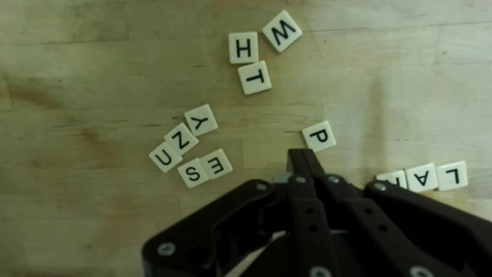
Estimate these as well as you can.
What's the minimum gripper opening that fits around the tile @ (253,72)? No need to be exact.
Somewhere near 19 mm.
